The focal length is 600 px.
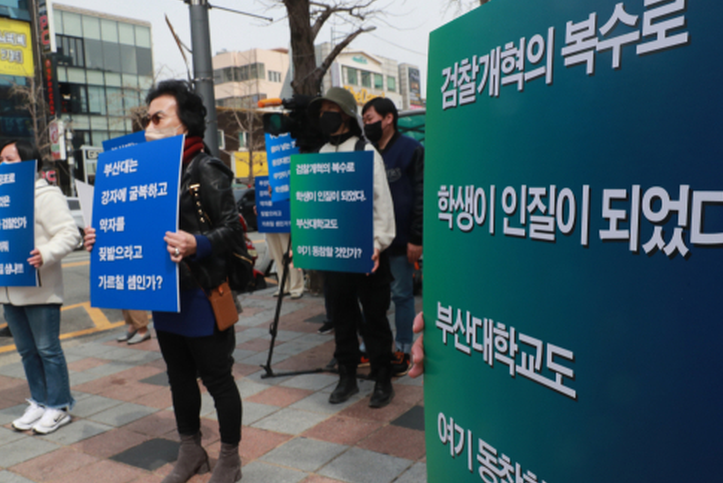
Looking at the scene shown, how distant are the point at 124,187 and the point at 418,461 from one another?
214cm

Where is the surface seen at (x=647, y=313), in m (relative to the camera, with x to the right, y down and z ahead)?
(0.47, 0.12, 1.01)

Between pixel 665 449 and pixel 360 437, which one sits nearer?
pixel 665 449

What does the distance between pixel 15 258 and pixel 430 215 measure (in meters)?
3.26

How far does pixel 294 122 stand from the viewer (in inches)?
188

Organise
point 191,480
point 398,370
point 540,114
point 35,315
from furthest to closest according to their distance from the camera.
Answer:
point 398,370 > point 35,315 > point 191,480 > point 540,114

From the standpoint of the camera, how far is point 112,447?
368 cm

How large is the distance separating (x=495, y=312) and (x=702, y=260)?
0.55 meters

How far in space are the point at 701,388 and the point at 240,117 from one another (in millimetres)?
45587

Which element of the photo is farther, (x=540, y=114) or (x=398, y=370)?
(x=398, y=370)

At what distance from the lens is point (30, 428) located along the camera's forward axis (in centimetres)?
403

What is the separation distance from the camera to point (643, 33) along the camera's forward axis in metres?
0.98

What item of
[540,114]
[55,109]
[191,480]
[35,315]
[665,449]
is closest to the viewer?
[665,449]

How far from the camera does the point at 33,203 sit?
378 centimetres

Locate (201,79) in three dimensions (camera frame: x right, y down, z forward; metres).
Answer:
(-1.65, -1.67, 6.13)

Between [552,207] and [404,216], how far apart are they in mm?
3408

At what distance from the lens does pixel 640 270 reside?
1.01 meters

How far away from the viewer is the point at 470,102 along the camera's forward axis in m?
1.46

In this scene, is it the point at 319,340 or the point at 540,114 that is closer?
the point at 540,114

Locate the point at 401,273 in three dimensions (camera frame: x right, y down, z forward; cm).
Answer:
(31, 25, 472)

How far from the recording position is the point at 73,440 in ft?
12.6

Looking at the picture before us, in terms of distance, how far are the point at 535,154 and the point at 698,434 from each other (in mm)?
580

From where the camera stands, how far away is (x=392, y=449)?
3.46 meters
